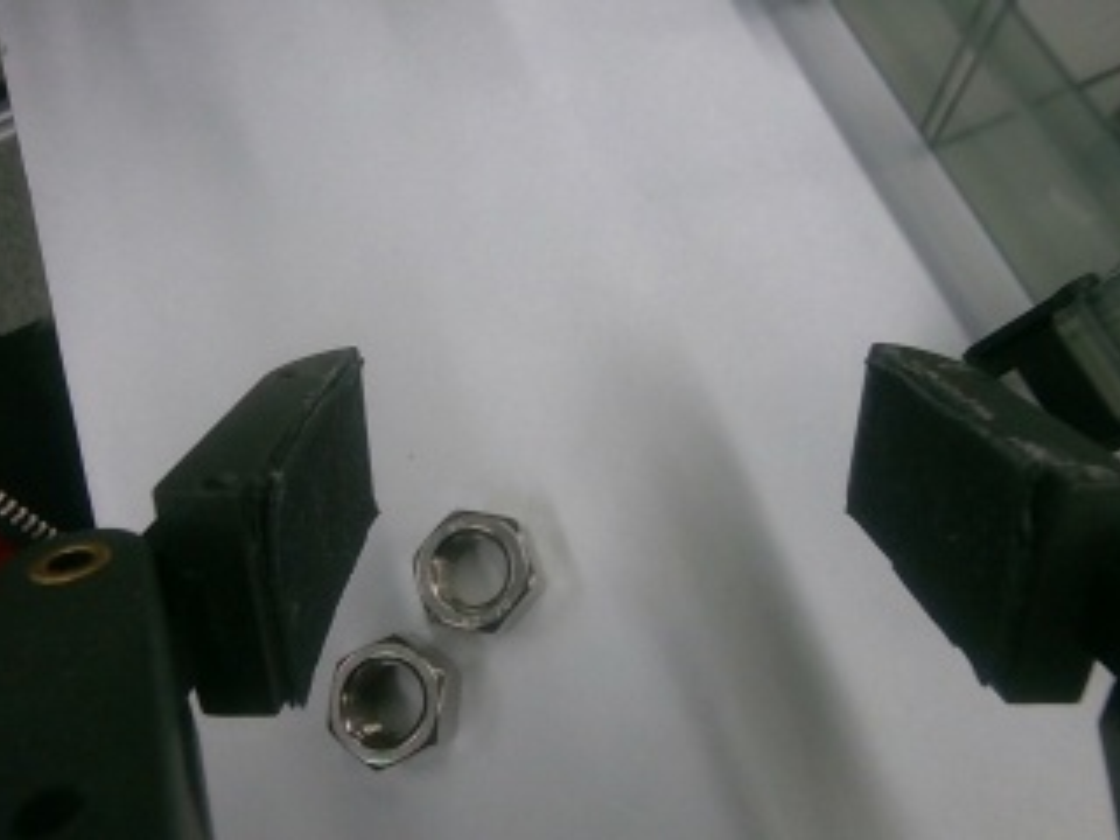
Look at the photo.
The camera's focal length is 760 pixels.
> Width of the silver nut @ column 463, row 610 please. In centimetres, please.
2.2 cm
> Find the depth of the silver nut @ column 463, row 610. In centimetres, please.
13.4 cm
